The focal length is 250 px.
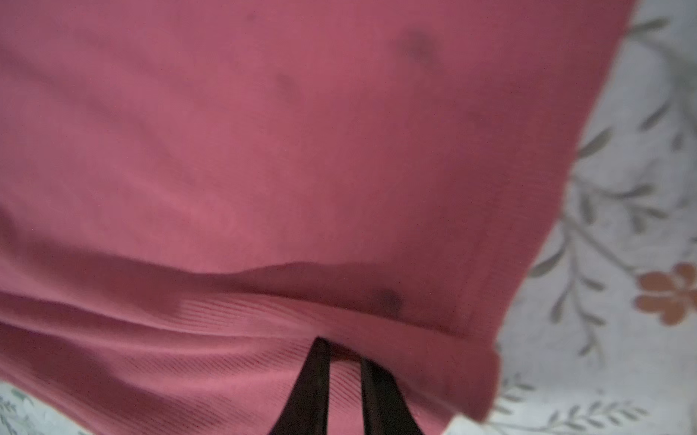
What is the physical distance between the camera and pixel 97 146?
0.296 feet

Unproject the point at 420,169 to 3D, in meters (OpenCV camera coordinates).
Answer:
(0.023, -0.014, 0.079)

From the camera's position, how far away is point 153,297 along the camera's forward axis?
0.326 ft

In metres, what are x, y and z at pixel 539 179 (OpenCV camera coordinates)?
(0.057, -0.011, 0.075)

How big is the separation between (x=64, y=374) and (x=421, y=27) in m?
0.203

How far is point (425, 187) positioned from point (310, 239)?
42 millimetres

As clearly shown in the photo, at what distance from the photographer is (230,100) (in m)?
0.078

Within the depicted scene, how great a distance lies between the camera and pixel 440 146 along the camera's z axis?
76 mm

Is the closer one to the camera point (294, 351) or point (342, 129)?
point (342, 129)

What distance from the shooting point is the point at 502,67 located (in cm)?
6.9

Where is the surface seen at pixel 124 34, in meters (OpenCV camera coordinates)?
(-0.073, -0.055, 0.078)

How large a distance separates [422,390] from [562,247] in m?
0.061

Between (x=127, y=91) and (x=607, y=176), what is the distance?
151mm

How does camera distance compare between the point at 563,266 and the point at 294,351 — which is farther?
the point at 294,351

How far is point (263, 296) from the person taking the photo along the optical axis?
0.311 ft

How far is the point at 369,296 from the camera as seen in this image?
93 mm

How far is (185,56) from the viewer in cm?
7.7

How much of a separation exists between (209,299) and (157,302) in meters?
0.022

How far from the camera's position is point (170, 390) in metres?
0.117

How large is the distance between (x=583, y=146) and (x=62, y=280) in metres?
0.195

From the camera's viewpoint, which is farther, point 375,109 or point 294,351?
point 294,351
